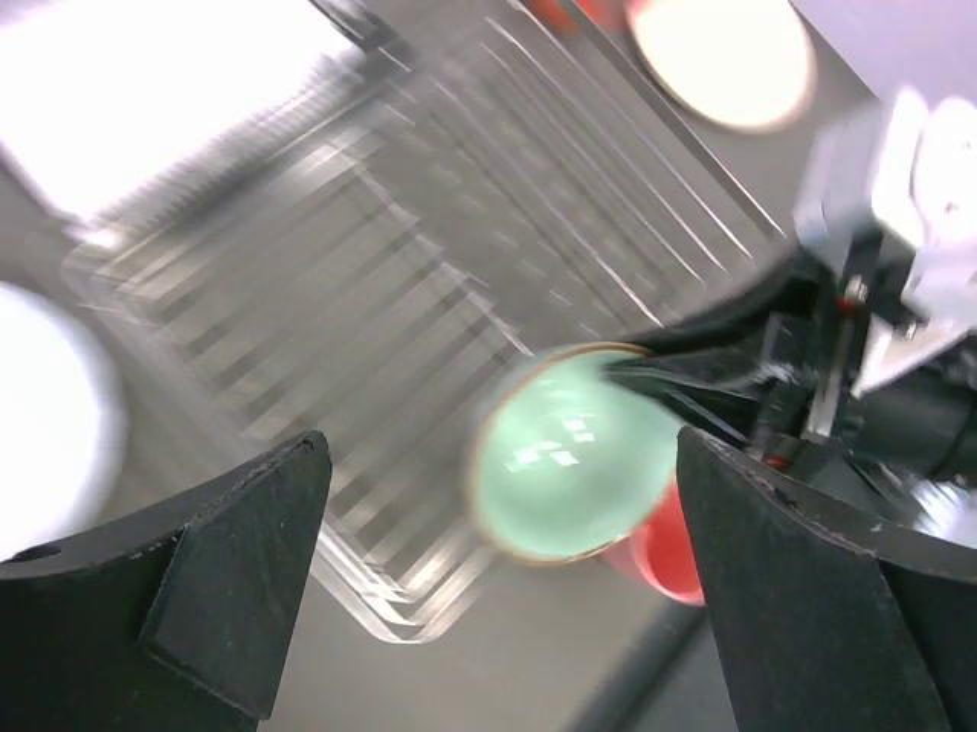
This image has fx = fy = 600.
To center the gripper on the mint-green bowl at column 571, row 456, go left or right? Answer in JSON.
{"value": "right"}
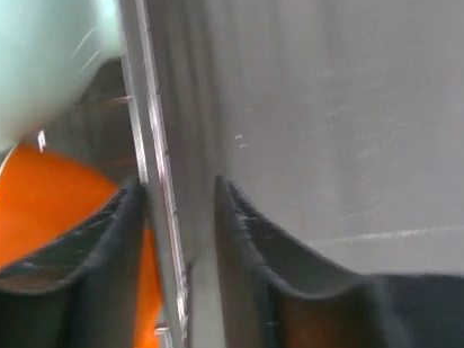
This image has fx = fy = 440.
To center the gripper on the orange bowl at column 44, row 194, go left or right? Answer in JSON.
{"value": "left"}
